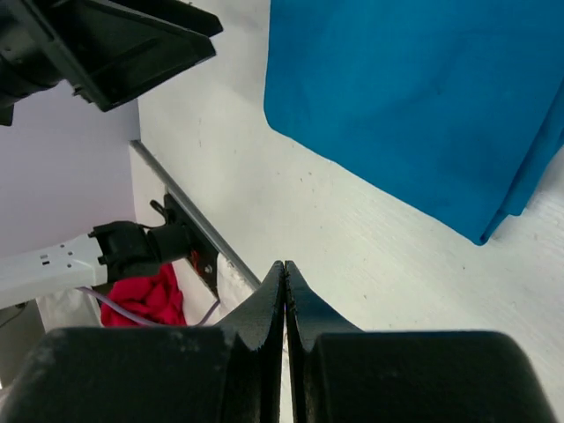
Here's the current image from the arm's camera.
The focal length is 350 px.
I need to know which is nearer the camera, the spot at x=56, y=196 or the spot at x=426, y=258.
the spot at x=426, y=258

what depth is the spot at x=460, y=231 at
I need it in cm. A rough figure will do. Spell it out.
twenty-one centimetres

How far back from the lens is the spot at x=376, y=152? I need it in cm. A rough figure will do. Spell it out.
twenty-four centimetres

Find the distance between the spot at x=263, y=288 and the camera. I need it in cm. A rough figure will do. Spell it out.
eleven centimetres

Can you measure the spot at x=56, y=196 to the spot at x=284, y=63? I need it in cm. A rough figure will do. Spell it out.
sixty-six centimetres

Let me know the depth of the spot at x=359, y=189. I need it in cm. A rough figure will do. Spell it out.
twenty-eight centimetres

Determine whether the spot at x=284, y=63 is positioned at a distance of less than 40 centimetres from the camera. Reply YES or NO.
YES

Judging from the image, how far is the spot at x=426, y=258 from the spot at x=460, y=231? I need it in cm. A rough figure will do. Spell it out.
four centimetres

